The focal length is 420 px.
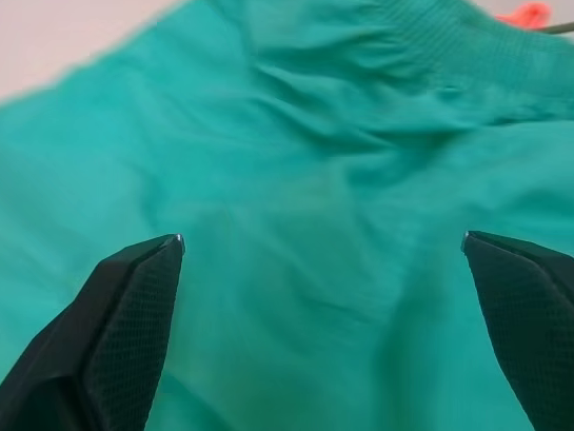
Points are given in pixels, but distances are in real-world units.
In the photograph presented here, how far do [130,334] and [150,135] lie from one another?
0.133 meters

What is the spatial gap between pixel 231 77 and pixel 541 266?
0.167 metres

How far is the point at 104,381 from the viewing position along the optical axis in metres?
0.063

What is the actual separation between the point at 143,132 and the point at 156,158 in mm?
16

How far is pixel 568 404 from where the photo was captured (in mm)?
67

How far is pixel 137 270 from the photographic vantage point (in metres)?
0.076

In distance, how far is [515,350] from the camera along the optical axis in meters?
0.082

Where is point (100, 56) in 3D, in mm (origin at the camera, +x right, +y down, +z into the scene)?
(-102, -88, 227)

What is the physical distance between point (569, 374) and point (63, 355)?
7.8cm

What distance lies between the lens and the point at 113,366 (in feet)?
0.215

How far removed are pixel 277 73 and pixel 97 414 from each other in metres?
0.165

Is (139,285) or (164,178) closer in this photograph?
(139,285)

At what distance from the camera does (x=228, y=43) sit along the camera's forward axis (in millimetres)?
213

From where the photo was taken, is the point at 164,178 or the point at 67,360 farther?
the point at 164,178

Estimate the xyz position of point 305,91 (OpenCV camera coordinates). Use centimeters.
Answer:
(0.9, -5.6, 18.5)

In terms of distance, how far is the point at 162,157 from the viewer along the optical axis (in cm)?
18.3

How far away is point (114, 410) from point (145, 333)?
0.052ft

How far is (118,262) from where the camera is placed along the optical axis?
0.255 ft

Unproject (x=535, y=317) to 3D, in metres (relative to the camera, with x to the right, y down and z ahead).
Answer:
(0.045, 0.019, 0.075)

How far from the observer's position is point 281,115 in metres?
0.182
